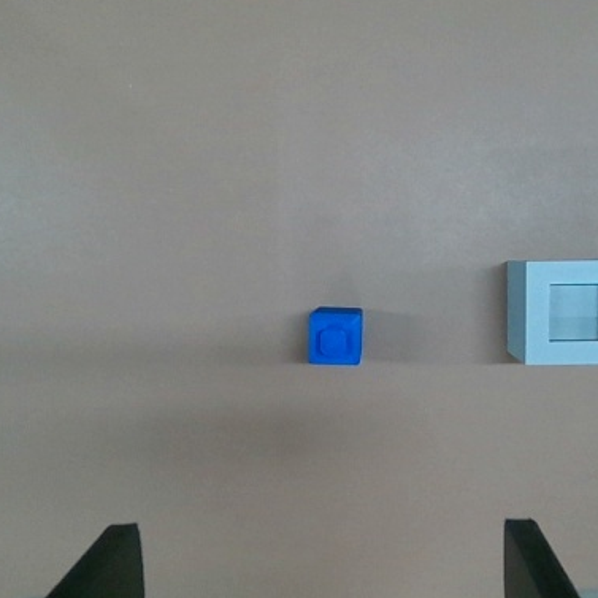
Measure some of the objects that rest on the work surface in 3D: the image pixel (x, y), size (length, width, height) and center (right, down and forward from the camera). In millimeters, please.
small blue cube: [335, 333], [48, 47, 73], [37, 32, 575] mm

